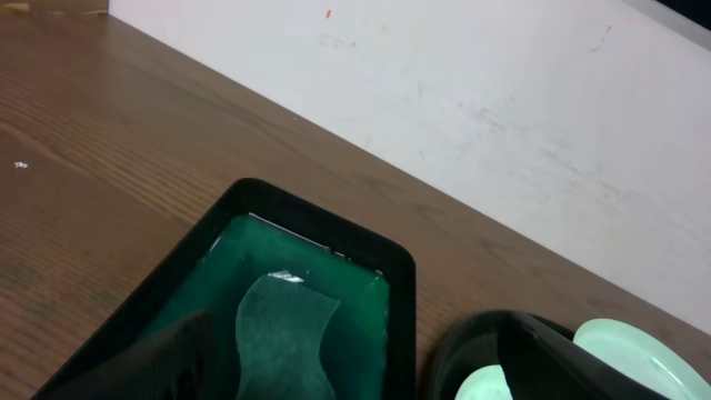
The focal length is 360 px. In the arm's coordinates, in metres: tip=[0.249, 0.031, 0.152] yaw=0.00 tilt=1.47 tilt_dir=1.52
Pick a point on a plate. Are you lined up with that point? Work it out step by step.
Plate: at (613, 340)
Going straight down, the gripper lands: below the picture
Offset right in the picture ≈ 0.381 m
Offset up in the picture ≈ 0.196 m
Picture right, in the arm's axes = (cos(yaw), sin(yaw)) = (cos(0.00), sin(0.00)) = (1.000, 0.000)
Picture up, in the arm's axes = (-sin(yaw), cos(yaw)) = (0.000, 1.000)
Move = offset right × picture right + offset up × picture up = 0.381 × (1.000, 0.000) + 0.196 × (0.000, 1.000) = (0.381, 0.196) m
Goal = tip + move = (0.249, 0.031) + (0.381, 0.196) = (0.630, 0.227) m
Length of the move = √(0.381² + 0.196²) = 0.428 m
Lined up (within 0.02 m)? 0.428 ≥ 0.02, so no
